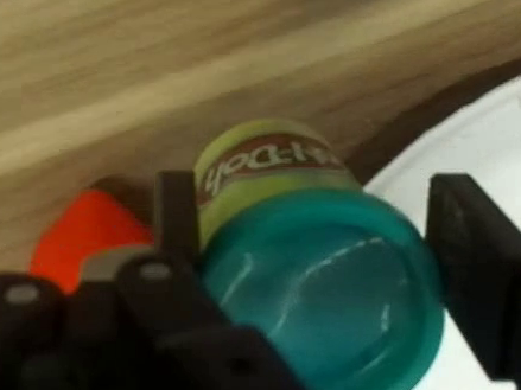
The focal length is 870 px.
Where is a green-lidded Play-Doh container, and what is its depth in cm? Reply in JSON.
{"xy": [321, 272], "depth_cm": 15.9}
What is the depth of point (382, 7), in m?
0.231
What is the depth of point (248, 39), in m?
0.234
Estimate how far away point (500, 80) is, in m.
0.240
